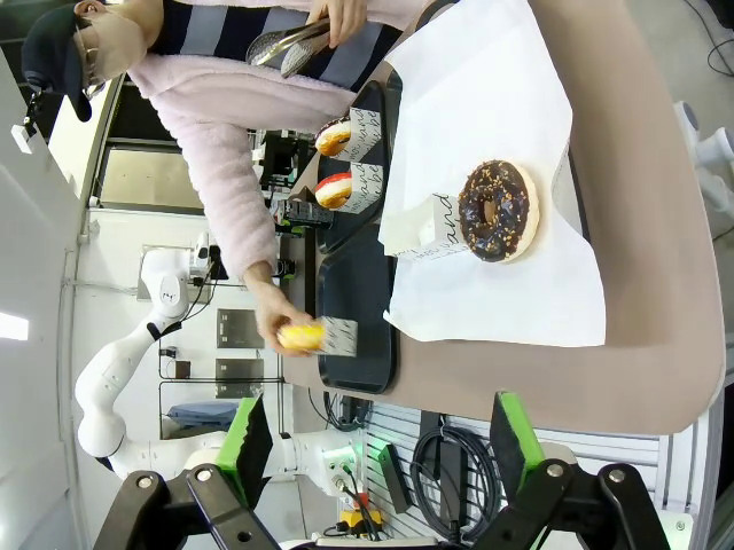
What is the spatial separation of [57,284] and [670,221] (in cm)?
407.0

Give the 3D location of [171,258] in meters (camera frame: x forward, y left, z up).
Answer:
(0.957, 0.502, 0.063)

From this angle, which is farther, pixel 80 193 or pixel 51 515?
pixel 80 193

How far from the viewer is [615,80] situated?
0.865 feet

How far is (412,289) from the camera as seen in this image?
0.485 metres

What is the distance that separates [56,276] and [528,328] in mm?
3918

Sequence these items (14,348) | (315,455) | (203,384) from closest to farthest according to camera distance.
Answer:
(315,455), (14,348), (203,384)

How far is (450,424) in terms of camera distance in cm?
68.6

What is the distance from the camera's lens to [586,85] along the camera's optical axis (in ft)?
0.953

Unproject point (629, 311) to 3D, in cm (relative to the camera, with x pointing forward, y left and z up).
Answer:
(25.9, -18.3, -2.0)

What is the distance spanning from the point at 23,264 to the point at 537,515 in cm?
356.5

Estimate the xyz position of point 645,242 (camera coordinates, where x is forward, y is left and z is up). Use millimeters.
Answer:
(248, -191, 29)

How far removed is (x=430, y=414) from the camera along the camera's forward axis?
2.401 ft

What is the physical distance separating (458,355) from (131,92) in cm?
468.9

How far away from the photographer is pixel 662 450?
32.8 cm

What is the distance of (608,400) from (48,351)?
3.897 m

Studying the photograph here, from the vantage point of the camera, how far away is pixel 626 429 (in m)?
0.250

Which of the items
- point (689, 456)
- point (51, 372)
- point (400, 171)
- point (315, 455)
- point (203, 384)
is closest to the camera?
point (689, 456)

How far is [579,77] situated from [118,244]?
422.6cm

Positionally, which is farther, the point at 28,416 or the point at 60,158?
the point at 60,158

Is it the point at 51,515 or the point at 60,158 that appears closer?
the point at 51,515

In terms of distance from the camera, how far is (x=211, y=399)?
3.782 meters

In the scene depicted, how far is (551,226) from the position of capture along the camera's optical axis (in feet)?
1.013
